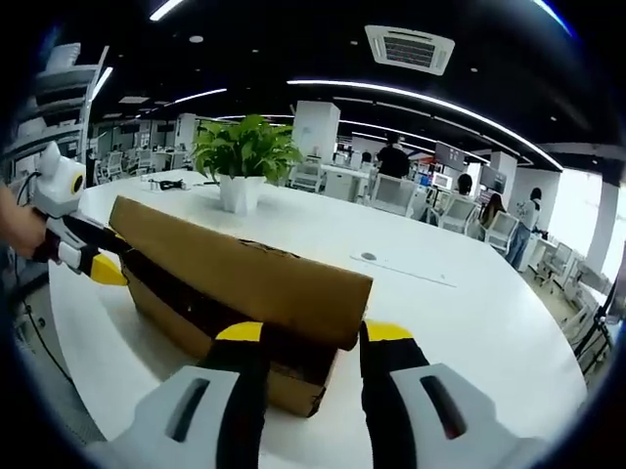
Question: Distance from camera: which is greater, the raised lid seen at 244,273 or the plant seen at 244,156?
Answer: plant

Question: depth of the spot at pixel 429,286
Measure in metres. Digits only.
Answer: 0.412

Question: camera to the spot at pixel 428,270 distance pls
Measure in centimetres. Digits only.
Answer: 48.7

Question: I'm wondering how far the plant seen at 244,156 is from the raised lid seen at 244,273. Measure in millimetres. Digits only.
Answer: 466

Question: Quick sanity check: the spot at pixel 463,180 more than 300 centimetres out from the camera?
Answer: no

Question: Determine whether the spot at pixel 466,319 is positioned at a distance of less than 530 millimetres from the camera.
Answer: yes

